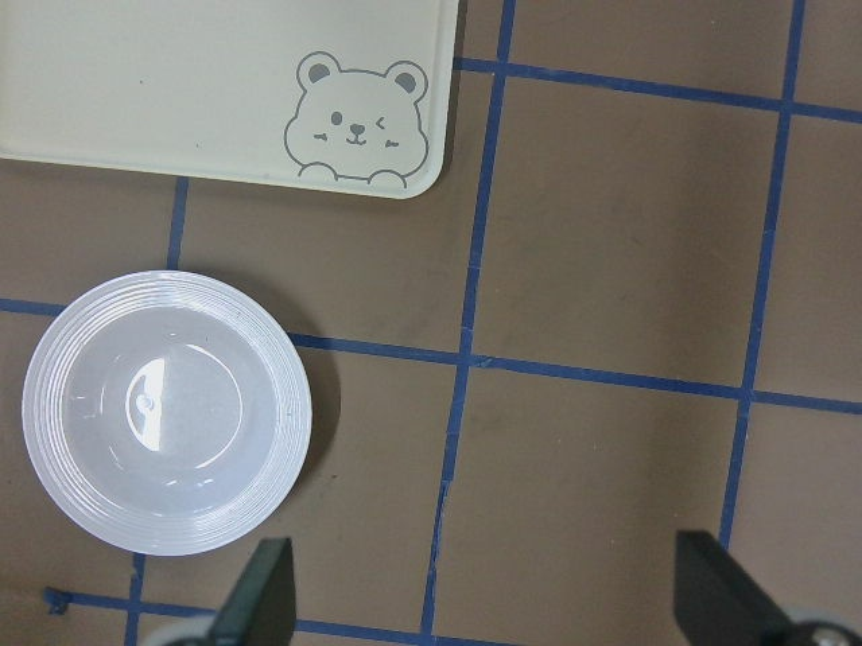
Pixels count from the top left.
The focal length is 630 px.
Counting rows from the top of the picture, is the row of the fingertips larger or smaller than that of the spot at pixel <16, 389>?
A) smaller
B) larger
B
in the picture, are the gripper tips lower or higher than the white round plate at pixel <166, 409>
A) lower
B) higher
A
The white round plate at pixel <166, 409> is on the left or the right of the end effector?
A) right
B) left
B
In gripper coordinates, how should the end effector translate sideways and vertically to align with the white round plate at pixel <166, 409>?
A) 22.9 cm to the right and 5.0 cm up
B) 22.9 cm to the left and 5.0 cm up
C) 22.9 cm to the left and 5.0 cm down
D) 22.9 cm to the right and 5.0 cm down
C
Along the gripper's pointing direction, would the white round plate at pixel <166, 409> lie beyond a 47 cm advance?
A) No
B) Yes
A
